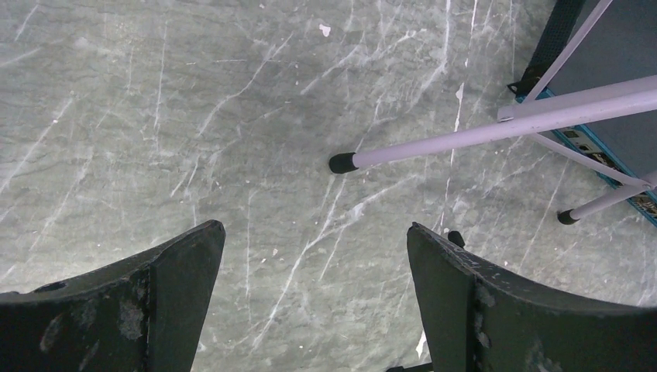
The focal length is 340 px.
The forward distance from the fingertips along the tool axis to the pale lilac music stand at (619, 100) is 4in.
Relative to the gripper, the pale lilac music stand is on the right.
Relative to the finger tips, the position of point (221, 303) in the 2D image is lower.
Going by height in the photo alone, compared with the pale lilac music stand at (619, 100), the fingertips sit lower.
